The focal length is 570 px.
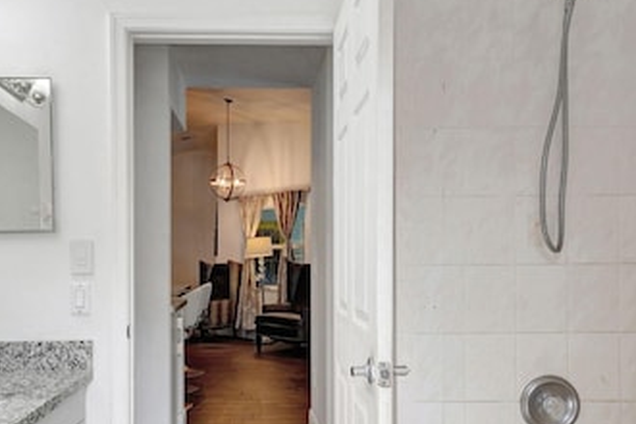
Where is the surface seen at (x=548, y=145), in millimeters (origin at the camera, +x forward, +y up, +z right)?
(1790, 191, 677)

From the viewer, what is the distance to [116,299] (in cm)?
203

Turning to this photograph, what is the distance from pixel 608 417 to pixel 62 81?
215 centimetres

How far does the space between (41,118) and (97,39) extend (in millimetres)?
357

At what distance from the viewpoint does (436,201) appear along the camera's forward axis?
179 centimetres

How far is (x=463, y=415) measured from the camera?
175 cm

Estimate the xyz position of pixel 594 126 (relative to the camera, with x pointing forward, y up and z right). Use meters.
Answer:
(1.85, 0.25, 0.84)

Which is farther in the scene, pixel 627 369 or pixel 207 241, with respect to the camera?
pixel 207 241

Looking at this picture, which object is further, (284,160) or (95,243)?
(284,160)

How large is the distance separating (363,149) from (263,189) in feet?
19.2

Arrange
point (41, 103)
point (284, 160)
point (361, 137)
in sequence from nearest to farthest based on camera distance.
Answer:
point (361, 137) < point (41, 103) < point (284, 160)

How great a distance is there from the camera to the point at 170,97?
346 cm

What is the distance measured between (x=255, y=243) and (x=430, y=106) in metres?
5.89

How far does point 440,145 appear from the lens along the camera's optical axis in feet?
5.93

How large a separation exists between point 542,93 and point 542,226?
410mm

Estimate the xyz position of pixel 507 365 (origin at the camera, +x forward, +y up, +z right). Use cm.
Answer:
(177, -47, 58)

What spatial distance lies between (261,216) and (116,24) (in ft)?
18.0

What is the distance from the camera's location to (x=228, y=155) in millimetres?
7216

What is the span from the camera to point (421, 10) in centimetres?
183

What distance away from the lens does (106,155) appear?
6.79 feet

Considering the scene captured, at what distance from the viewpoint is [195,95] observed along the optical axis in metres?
5.81

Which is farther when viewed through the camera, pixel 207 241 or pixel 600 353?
pixel 207 241

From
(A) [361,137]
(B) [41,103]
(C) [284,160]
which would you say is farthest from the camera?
(C) [284,160]
